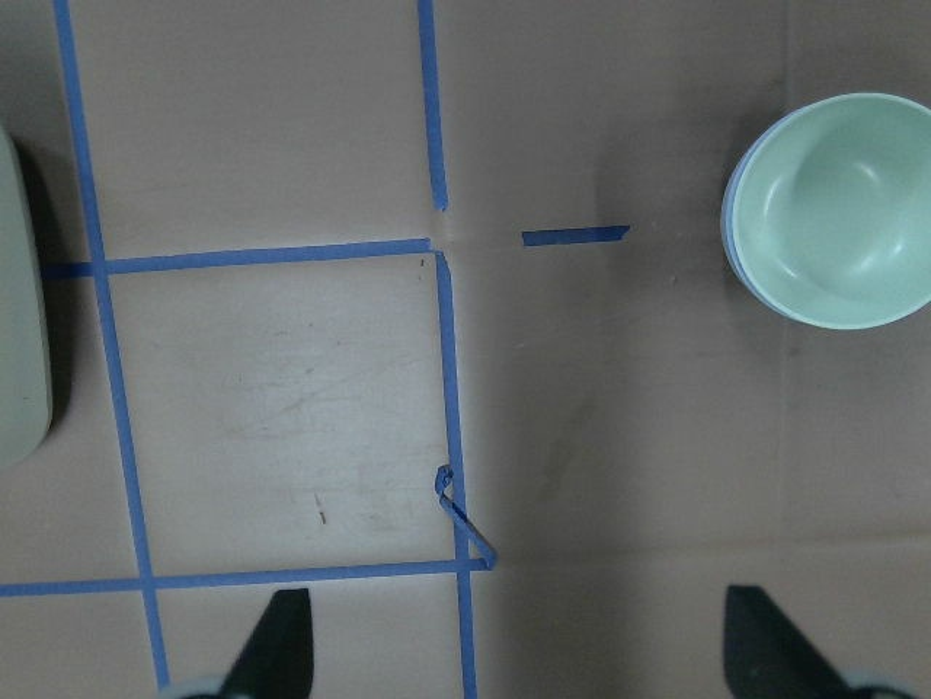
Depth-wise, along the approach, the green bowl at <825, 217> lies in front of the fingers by 30.5 cm.
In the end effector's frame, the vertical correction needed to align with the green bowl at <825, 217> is 11.4 cm up.
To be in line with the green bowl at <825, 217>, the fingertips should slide 22.2 cm to the right.
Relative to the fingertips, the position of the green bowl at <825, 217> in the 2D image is higher.
